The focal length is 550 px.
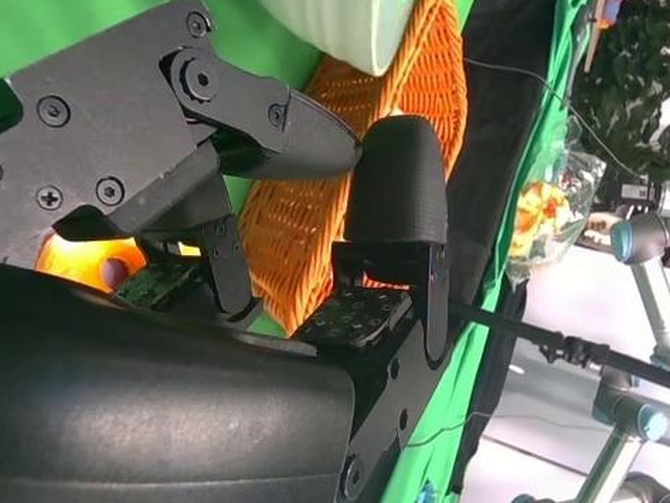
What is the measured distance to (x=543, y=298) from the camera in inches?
76.66

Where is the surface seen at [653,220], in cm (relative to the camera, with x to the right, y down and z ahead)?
(86.1, -8.4, 143.0)

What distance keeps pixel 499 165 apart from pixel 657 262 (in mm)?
811

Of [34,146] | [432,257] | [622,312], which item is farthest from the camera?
[622,312]

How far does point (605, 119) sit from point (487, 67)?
144.89 inches

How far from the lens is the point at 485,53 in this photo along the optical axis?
3.517 ft

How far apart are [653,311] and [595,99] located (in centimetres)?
319.5

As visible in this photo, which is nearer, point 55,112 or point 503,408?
point 55,112

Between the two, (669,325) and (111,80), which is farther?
(669,325)

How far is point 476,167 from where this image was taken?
99.2cm

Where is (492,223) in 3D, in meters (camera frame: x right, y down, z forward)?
(0.277, -0.050, 0.955)

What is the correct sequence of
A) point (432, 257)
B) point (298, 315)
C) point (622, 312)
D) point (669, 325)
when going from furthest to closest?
1. point (622, 312)
2. point (669, 325)
3. point (298, 315)
4. point (432, 257)

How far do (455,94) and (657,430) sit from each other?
115.1 cm

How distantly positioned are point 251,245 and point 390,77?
0.14m

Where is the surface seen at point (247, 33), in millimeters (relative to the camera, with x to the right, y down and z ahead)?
(-54, -135, 341)

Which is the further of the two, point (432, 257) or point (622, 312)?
point (622, 312)

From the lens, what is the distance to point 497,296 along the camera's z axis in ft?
3.46

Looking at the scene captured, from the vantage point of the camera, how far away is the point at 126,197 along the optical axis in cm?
10.1

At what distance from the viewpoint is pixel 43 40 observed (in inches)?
8.84

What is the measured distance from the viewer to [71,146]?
3.64 inches

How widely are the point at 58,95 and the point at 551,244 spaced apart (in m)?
1.04

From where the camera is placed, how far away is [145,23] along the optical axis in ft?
0.33

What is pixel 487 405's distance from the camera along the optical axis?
125.9 cm
